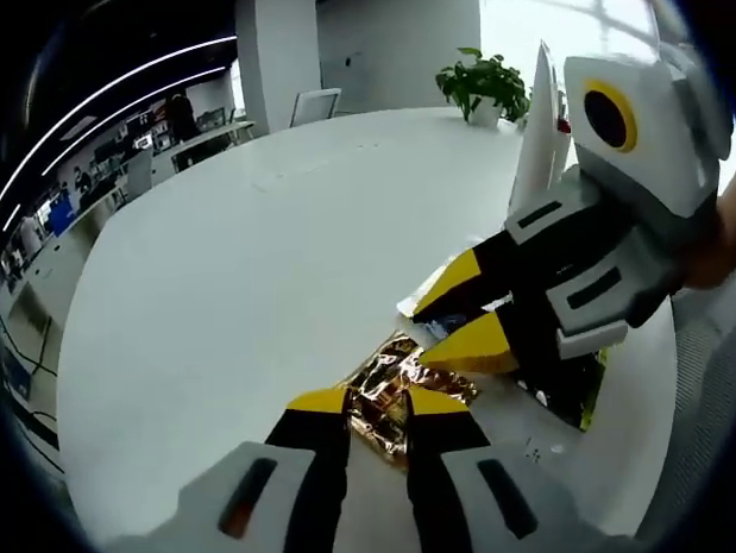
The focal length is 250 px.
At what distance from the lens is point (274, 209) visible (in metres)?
0.30

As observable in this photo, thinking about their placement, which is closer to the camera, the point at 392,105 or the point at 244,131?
the point at 244,131

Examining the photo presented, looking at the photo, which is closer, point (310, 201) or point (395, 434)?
point (395, 434)

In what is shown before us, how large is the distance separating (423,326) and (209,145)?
3.13 meters

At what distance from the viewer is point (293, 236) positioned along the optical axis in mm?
252

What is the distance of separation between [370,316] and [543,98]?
200mm

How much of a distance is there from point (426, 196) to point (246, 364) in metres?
0.27

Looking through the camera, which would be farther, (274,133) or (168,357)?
(274,133)

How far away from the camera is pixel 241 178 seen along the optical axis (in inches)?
16.61

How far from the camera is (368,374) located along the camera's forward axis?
5.49 inches

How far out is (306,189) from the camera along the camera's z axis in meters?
0.34

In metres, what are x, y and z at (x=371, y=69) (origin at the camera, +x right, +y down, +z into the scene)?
(0.017, -2.462, 2.242)

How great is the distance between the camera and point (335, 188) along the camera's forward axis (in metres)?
0.33

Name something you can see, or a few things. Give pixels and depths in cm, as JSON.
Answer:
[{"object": "white table", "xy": [228, 288], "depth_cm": 20.1}, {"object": "crumpled gold foil packet", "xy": [383, 389], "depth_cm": 13.1}, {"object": "potted plant", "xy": [484, 82], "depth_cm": 60.5}]

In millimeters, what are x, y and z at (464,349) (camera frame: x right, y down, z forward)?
(40, 31, 97)

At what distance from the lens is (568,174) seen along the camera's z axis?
98 mm

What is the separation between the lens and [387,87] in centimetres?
230.2

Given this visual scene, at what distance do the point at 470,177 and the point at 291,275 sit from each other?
0.982ft
